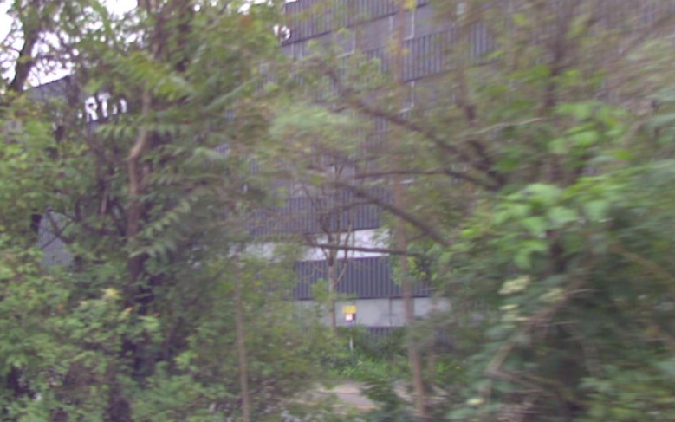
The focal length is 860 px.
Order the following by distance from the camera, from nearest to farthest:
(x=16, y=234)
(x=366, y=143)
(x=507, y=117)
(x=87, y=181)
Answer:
(x=366, y=143) → (x=507, y=117) → (x=16, y=234) → (x=87, y=181)

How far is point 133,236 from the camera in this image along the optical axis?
550 centimetres

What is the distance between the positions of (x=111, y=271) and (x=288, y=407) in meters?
1.33

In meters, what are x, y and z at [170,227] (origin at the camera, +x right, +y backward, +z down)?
(-1.04, -5.33, 0.09)

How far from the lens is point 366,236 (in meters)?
4.21

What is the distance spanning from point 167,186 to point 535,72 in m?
2.44

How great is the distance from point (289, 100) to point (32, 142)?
203 centimetres

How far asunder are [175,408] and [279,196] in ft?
4.08

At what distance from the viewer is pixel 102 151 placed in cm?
543

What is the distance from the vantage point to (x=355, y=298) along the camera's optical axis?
6.29m

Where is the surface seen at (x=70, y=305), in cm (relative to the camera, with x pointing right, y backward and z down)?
(-146, -458, 49)

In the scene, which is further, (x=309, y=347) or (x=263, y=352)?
(x=309, y=347)

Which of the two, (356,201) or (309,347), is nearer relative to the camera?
(356,201)

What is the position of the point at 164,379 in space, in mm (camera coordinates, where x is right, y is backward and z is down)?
(-967, -4734, 918)

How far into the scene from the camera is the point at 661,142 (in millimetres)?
3548

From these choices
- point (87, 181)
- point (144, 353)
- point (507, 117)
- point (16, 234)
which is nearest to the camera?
point (507, 117)

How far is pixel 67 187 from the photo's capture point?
209 inches

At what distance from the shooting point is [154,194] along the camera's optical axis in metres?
5.15

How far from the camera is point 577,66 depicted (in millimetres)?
3759

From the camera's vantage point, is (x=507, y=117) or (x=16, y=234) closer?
(x=507, y=117)

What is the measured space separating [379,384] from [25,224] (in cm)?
232

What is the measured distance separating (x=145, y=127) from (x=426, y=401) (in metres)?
2.12

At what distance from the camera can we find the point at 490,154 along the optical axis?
4.29 m
